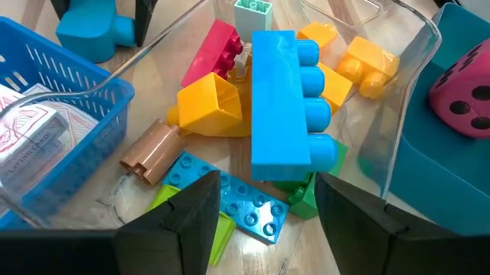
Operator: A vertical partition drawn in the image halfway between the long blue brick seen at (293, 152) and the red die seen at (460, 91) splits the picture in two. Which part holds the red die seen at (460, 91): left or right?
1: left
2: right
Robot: 2: right
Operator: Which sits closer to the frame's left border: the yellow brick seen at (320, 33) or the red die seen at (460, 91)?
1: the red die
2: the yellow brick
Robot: 2: the yellow brick
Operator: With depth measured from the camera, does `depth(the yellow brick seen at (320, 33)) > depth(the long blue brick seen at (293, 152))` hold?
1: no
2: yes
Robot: 2: yes
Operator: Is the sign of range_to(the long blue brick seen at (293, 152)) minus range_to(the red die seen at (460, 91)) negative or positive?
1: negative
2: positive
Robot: 1: negative
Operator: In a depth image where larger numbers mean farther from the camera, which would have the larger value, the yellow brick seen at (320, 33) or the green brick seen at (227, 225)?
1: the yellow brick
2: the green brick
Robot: 1: the yellow brick
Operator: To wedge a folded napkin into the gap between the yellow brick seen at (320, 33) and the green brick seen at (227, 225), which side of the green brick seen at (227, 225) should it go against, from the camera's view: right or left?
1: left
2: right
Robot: 2: right
